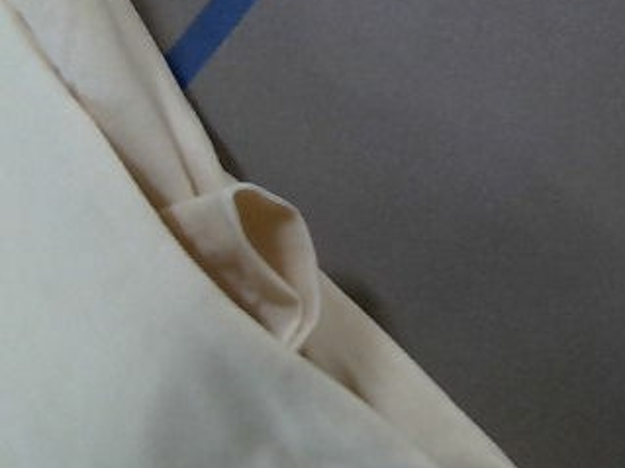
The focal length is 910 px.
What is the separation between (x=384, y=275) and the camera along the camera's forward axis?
0.200 metres

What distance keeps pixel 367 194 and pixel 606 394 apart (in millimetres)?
66

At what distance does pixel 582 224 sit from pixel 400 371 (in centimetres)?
5.0

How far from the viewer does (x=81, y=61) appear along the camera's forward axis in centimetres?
22.3

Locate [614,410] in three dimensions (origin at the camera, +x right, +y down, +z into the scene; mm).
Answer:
(60, 35, 179)

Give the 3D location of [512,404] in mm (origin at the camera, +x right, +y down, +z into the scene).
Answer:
(41, 35, 187)

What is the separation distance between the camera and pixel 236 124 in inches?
8.53

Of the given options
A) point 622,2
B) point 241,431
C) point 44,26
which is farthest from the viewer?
point 44,26

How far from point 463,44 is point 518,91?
0.017 meters

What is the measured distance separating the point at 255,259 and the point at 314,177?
0.023 m

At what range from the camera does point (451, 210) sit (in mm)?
195

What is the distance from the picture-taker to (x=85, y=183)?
0.221 m

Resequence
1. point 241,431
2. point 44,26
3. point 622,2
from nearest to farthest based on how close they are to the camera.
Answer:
point 622,2
point 241,431
point 44,26

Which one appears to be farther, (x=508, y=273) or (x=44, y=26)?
(x=44, y=26)

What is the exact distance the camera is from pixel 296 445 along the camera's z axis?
202mm

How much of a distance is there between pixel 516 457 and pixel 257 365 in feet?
0.192

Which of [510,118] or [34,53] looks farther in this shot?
[34,53]

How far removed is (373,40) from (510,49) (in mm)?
32

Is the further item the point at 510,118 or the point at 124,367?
the point at 124,367

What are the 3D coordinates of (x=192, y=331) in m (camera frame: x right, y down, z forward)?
(-0.026, 0.021, 0.207)

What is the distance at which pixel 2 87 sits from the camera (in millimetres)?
232

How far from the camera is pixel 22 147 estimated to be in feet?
0.750

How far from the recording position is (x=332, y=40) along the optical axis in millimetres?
209
